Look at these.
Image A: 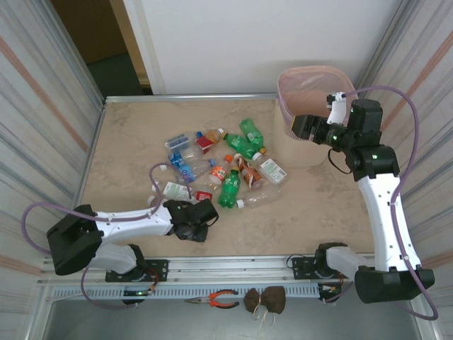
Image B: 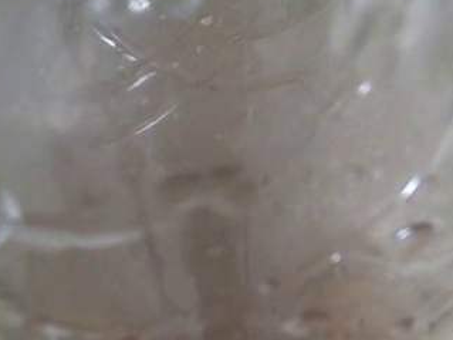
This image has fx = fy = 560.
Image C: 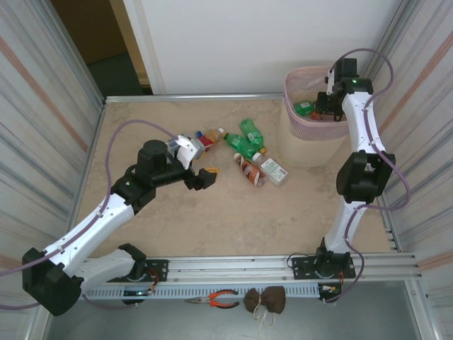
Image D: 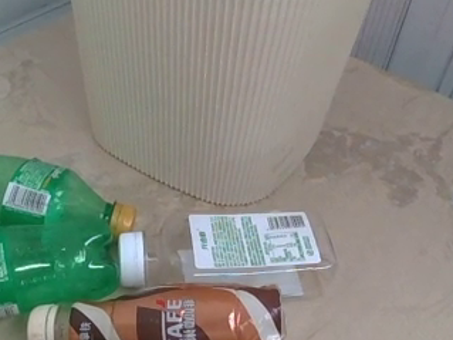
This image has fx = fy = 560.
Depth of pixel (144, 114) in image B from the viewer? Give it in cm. 8.2 cm
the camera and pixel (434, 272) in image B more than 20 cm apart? no
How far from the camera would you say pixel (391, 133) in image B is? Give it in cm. 8.6 cm
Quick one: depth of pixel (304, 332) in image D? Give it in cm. 40.0 cm
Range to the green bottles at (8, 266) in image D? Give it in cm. 34.9 cm
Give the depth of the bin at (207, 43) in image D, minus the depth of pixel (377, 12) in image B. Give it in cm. 28.7 cm
